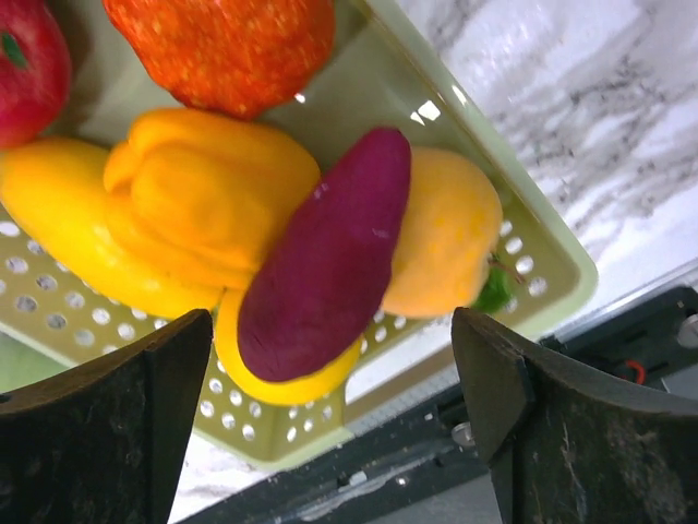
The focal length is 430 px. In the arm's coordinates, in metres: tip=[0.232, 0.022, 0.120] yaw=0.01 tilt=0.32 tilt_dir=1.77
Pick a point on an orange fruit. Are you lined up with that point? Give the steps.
Orange fruit: at (228, 45)
Going straight down, the gripper lands at: (331, 316)
Gap right in the picture ≈ -0.036 m
Gap up in the picture ≈ 0.080 m
Picture right, in the arm's axes = (cos(yaw), sin(yaw)) = (cos(0.01), sin(0.01)) = (1.000, 0.010)
Picture up, in the arm's axes = (-sin(yaw), cos(yaw)) = (-0.010, 1.000)
Move = gap right × picture right + gap up × picture up = -0.036 × (1.000, 0.010) + 0.080 × (-0.010, 1.000) = (-0.037, 0.080) m
New position = tip + move = (0.232, 0.022) + (-0.037, 0.080) = (0.195, 0.102) m
Length of the move = √((-0.037)² + 0.080²) = 0.088 m
Lined up (within 0.02 m)? 0.088 ≥ 0.02, so no
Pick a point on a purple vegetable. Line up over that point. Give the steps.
Purple vegetable: at (327, 262)
Going straight down, the gripper lands at: (331, 316)
Gap right in the picture ≈ -0.001 m
Gap up in the picture ≈ 0.022 m
Picture right, in the arm's axes = (cos(yaw), sin(yaw)) = (cos(0.01), sin(0.01)) = (1.000, 0.010)
Picture up, in the arm's axes = (-sin(yaw), cos(yaw)) = (-0.010, 1.000)
Move = gap right × picture right + gap up × picture up = -0.001 × (1.000, 0.010) + 0.022 × (-0.010, 1.000) = (-0.001, 0.022) m
New position = tip + move = (0.232, 0.022) + (-0.001, 0.022) = (0.231, 0.044) m
Length of the move = √((-0.001)² + 0.022²) = 0.022 m
Lined up already (within 0.02 m)? 0.022 ≥ 0.02, so no
